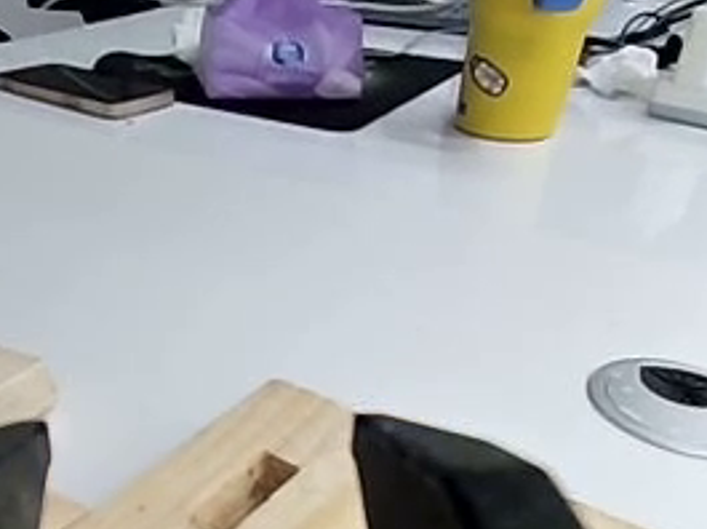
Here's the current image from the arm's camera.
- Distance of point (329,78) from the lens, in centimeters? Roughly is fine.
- 65 centimeters.
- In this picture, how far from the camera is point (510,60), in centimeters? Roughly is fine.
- 58 centimeters.
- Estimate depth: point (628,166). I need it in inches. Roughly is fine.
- 22 inches.
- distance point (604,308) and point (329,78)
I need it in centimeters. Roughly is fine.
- 34 centimeters.
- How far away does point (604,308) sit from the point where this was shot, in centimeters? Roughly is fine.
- 37 centimeters.
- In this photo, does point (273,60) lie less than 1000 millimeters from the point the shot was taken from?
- Yes.
